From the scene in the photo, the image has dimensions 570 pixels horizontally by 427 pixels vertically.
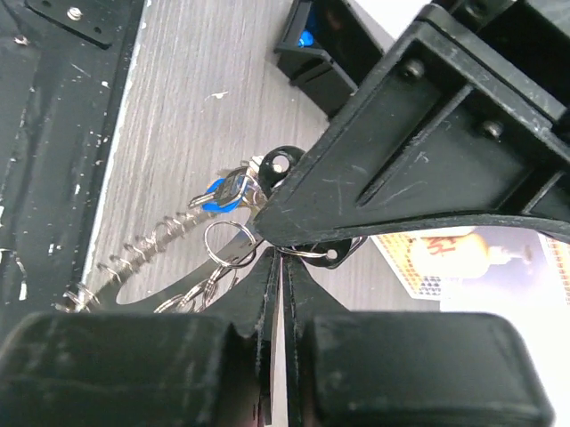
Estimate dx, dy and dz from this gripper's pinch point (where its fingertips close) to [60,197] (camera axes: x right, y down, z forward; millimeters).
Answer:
(-189, -31, 144)

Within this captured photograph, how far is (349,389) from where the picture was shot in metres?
0.030

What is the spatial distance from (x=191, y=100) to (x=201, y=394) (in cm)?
40.0

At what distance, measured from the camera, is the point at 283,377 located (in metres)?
0.058

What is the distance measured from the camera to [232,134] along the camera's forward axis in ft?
1.392

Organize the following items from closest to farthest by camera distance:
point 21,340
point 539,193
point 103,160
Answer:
point 21,340 < point 539,193 < point 103,160

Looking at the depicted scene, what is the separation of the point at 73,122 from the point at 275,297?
302mm

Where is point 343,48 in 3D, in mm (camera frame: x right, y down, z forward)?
(90, -260, 547)

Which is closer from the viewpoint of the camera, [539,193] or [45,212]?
[539,193]

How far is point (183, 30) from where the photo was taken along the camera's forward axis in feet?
1.288

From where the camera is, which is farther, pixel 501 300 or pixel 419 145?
pixel 501 300

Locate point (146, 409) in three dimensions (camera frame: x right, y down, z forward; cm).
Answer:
(-1.2, 1.7, 2.9)

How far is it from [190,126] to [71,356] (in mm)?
380

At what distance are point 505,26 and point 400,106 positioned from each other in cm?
3.3

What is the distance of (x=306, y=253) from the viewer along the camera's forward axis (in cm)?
13.0

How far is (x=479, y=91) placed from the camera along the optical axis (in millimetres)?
95

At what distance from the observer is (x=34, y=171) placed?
282 millimetres

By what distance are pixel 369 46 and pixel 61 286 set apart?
0.508 metres

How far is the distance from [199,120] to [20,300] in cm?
23.9

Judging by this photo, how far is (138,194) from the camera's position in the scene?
0.340m

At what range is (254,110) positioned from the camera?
45.0 centimetres

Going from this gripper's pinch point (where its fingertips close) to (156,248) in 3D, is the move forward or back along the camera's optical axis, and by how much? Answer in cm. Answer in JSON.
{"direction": "forward", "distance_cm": 19.5}

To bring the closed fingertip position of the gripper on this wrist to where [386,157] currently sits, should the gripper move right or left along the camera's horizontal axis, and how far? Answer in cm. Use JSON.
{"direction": "right", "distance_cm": 3.5}

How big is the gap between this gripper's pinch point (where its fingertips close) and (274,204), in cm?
3.4

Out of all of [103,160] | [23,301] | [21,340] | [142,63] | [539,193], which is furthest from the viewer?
[142,63]

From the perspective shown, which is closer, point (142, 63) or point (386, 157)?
point (386, 157)

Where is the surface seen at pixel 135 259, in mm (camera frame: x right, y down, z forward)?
(-144, 44, 331)
